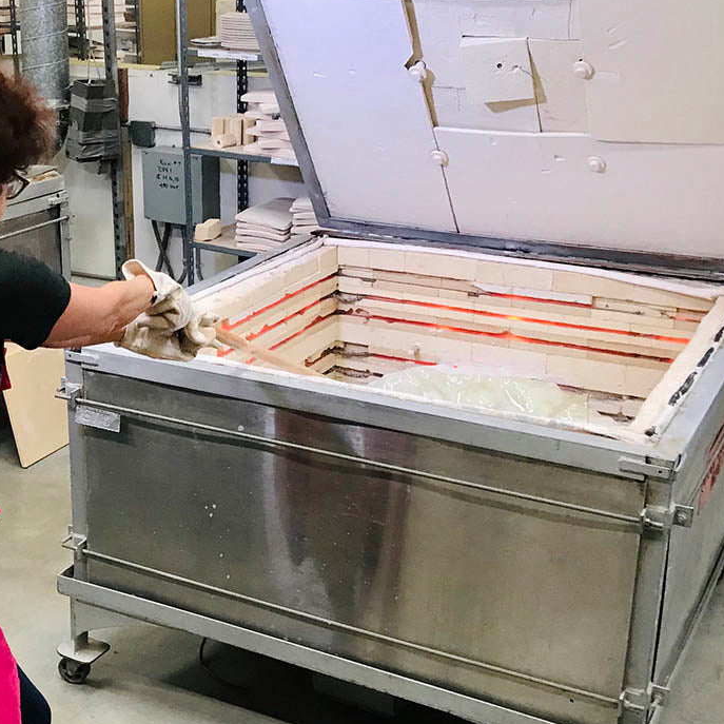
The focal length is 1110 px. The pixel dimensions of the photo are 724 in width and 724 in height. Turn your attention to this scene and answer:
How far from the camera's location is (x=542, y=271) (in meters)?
2.53

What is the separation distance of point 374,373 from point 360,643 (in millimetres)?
943

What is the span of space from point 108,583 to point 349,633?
0.52m

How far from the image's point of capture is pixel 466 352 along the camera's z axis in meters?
2.66

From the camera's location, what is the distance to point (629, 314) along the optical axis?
248cm

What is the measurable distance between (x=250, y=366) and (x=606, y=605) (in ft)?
2.30

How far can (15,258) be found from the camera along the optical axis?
1211 millimetres

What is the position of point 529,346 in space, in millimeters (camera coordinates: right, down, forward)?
(391, -37, 2611)

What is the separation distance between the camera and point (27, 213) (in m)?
3.34

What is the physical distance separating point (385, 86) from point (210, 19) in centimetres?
302

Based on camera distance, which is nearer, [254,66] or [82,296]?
[82,296]

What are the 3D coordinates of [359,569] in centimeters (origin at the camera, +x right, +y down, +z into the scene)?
(0, 35, 188)

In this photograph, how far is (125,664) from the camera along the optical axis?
2.35 meters

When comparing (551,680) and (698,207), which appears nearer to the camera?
(551,680)

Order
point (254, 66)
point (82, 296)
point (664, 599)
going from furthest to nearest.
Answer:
point (254, 66) > point (664, 599) > point (82, 296)

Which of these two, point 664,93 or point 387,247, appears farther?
point 387,247

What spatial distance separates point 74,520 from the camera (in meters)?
2.14

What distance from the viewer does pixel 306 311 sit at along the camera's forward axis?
2577 millimetres

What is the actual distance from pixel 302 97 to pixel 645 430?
118 centimetres

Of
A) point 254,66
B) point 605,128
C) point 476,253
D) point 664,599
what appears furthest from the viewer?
point 254,66

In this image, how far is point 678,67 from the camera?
199cm

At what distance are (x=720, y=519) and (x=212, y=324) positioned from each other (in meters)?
1.24

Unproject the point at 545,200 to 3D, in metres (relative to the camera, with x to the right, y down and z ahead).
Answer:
(0.40, -0.35, 2.43)
